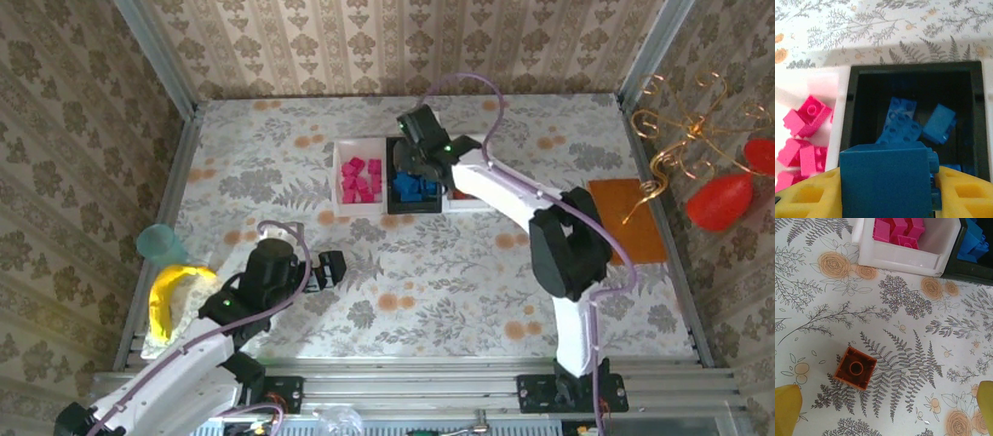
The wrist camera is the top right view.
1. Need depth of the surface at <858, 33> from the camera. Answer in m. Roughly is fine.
0.29 meters.
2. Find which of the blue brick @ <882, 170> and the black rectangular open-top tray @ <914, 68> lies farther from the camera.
The black rectangular open-top tray.
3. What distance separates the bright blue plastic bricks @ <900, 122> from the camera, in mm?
183 millimeters.
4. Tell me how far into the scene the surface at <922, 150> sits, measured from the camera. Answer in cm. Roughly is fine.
7 centimeters.
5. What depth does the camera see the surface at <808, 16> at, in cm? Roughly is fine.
32 centimeters.
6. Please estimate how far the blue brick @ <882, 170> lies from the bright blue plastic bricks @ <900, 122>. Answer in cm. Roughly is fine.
11 centimeters.
